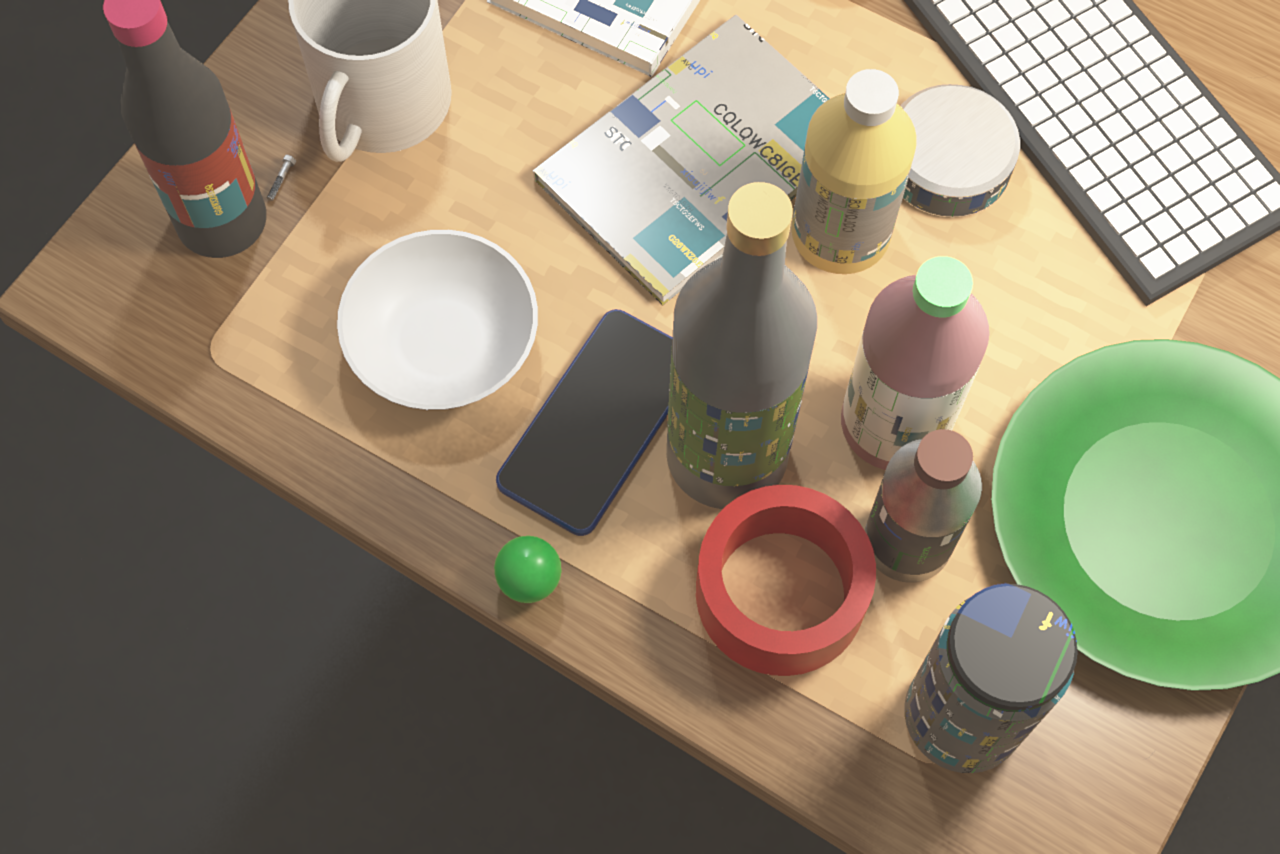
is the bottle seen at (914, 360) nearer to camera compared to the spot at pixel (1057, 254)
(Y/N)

Y

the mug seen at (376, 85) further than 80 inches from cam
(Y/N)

N

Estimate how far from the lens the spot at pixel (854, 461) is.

~43.9 inches

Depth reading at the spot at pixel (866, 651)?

~42.1 inches

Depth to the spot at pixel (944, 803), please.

~40.8 inches

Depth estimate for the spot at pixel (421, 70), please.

~44.8 inches

